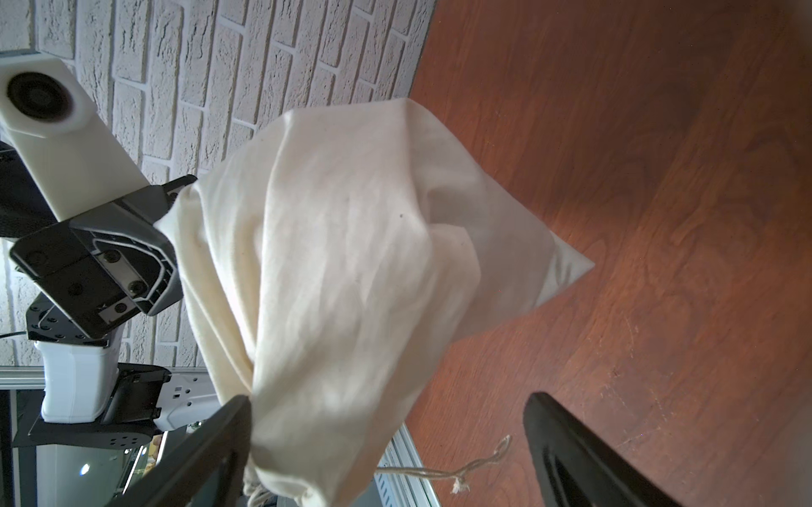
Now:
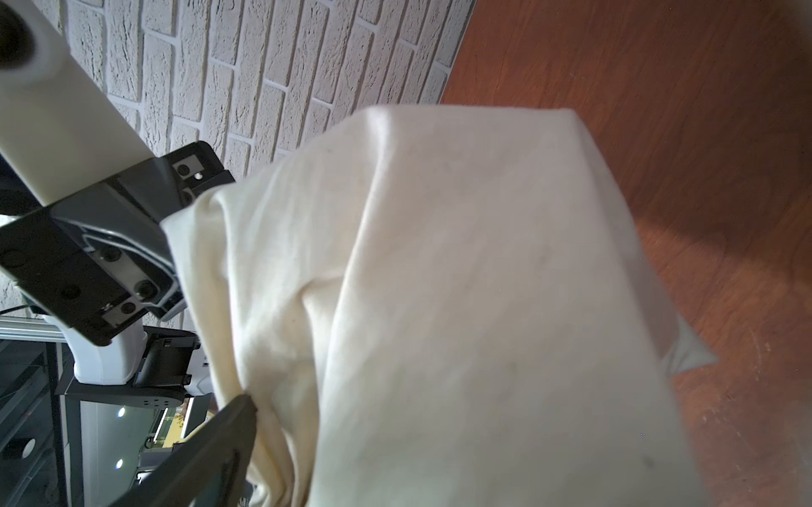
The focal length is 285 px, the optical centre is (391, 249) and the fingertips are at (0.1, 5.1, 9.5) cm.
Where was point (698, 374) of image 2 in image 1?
[595, 358]
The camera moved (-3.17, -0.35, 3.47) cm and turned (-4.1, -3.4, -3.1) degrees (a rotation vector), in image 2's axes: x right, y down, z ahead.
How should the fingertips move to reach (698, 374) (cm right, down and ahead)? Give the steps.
Match in image 1: (595, 358)
Lens distortion: small
With the camera's turn undone = (595, 358) rotated by (4.1, 3.4, 3.1) degrees = (610, 351)
Disparity in x = 610 - 698 = -88 px
Pixels from centre = 610 - 391 = 219 px
Depth = (focal length × move right - pixels from centre × move ahead) / disparity = (285 × (-3.17) - 219 × 3.47) / (-88) = (-903.45 - 759.93) / (-88) = -1663.38 / (-88) = 18.9 cm
Right of the camera ≈ 20.4 cm
Down from the camera ≈ 7.8 cm
From the fingertips = (right, down, depth) - fingertips = (20.4, 7.8, 18.9) - (0.1, 5.1, 9.5) = (20.3, 2.7, 9.4) cm
Would closing now pinch that exact spot? no
